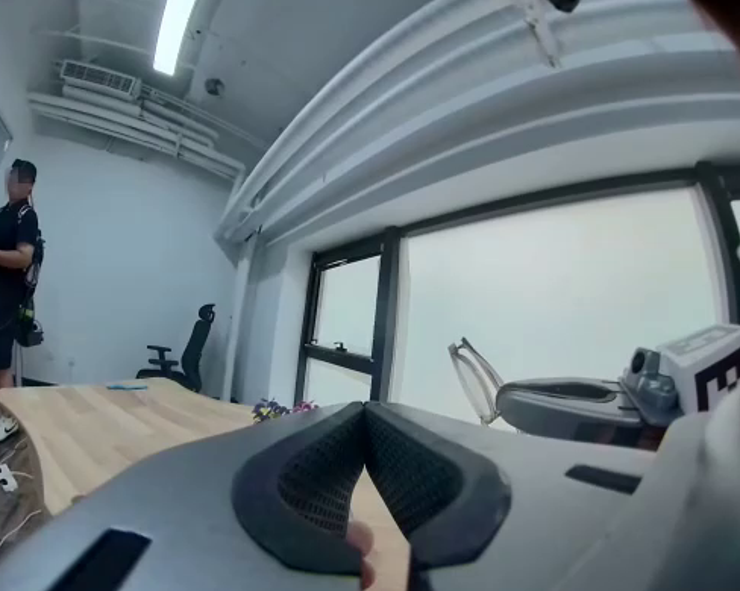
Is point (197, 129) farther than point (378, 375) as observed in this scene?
Yes

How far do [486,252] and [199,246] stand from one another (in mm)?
2753

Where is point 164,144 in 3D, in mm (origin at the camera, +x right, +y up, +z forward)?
(-2083, 1567, 1572)

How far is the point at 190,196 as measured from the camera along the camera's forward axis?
6.787 feet

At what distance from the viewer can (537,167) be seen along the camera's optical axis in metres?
0.75

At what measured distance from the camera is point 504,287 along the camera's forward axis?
103.2cm

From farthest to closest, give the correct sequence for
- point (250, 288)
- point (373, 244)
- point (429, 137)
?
point (250, 288)
point (373, 244)
point (429, 137)

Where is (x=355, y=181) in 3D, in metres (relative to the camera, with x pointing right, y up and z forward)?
(-0.085, 0.723, 1.350)

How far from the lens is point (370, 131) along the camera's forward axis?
2.957 feet

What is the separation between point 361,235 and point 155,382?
4.999ft

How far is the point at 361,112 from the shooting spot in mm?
857

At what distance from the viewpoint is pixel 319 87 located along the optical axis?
167.7cm

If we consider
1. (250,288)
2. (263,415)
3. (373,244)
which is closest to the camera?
(263,415)

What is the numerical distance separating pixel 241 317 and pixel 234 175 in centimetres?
161.3

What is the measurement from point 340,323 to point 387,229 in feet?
2.59

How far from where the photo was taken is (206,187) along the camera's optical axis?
220.1 cm

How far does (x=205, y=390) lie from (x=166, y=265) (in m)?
1.44

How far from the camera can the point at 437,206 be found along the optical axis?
3.841 feet

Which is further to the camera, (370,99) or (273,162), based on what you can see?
(273,162)

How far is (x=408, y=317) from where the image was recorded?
1366mm

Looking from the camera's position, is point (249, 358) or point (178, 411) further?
point (249, 358)

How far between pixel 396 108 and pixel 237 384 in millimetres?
2725

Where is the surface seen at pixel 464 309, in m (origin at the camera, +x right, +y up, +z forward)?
(0.492, -0.075, 1.147)
